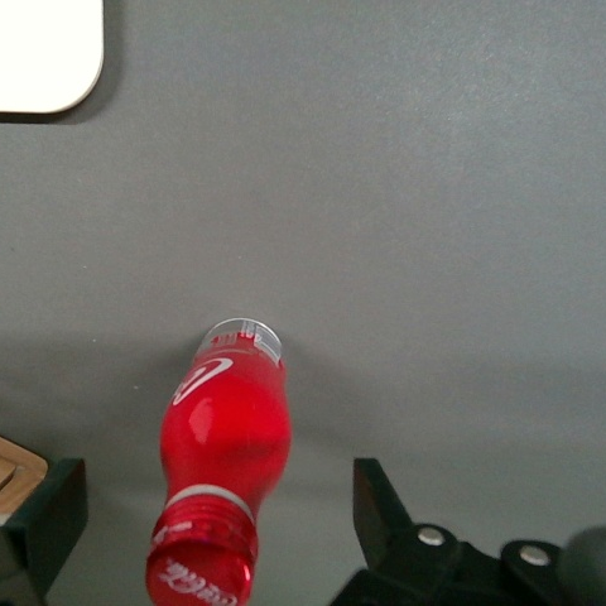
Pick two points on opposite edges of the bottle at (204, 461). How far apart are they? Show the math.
Physical span ≈ 4.2 cm
Opposite edges: (162, 457), (282, 470)
Span in the image = √((282 − 162)² + (470 − 457)²) = 121 px
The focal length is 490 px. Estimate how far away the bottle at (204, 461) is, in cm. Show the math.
Distance = focal length × physical span ÷ span in the image = 490 × 4.2 ÷ 121 = 17.0 cm
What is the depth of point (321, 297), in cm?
28.7
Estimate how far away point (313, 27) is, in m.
0.259
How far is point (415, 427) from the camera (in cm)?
30.1
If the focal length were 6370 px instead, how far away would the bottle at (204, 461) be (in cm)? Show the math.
Distance = focal length × physical span ÷ span in the image = 6370 × 4.2 ÷ 121 = 221.1 cm
